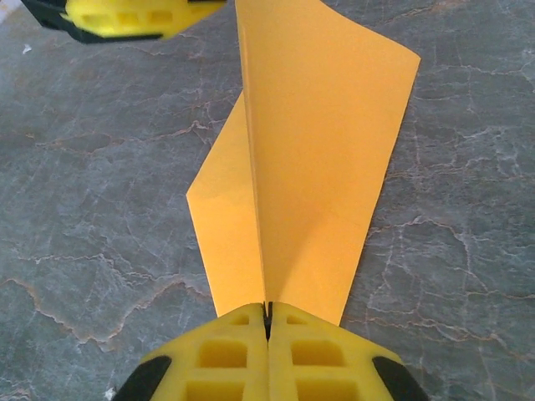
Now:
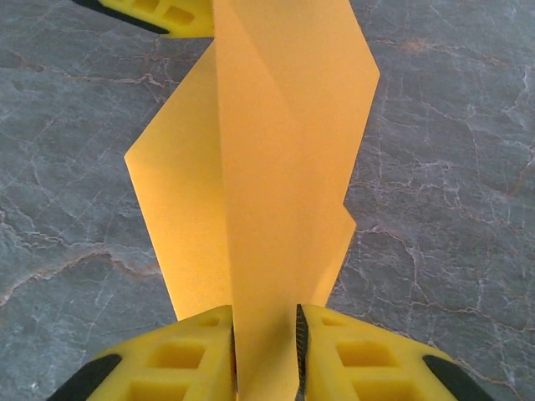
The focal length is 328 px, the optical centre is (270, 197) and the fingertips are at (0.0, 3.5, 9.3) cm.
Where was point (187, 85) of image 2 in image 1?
[231, 121]
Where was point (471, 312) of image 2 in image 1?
out of view
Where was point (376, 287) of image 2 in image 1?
[424, 282]
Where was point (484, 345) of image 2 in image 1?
out of view
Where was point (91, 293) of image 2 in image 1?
[175, 316]
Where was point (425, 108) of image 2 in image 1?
[466, 71]
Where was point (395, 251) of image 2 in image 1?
[442, 240]
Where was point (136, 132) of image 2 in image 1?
[192, 174]
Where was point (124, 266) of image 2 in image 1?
[195, 290]
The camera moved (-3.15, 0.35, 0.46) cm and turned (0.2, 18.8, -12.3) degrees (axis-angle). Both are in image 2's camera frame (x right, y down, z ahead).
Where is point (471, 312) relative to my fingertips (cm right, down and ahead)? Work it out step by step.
In image 1: out of view, so can't triangulate
Depth by eye ≈ 11.5 cm
Right of the camera = (x - centre x) × depth / focal length = (471 - 270) × 11.5 / 328 = 7.0 cm
Down from the camera = (y - centre y) × depth / focal length = (312 - 197) × 11.5 / 328 = 4.0 cm
From the fingertips = (right, down, depth) - fingertips = (7.0, 4.0, 11.5) - (0.0, 3.5, 9.3) = (7.0, 0.5, 2.2) cm
Is that point where the fingertips would close? no
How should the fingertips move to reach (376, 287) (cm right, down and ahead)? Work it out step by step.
In image 1: (424, 282)
Lens distortion: small
Without the rotation = (424, 282) rotated by (-0.2, -18.8, 12.3) degrees = (288, 294)
Shift in x = 288 - 376 = -88 px
Pixels from centre = 288 - 270 = 18 px
Depth = (focal length × move right - pixels from centre × move ahead) / shift = (328 × (-3.15) - 18 × 0.46) / (-88) = (-1033.2 - 8.28) / (-88) = -1041.48 / (-88) = 11.8 cm
Right of the camera = (x - centre x) × depth / focal length = (376 - 270) × 11.8 / 328 = 3.8 cm
Down from the camera = (y - centre y) × depth / focal length = (287 - 197) × 11.8 / 328 = 3.2 cm
From the fingertips = (right, down, depth) - fingertips = (3.8, 3.2, 11.8) - (0.0, 3.5, 9.3) = (3.8, -0.3, 2.5) cm
Is that point where the fingertips would close? no
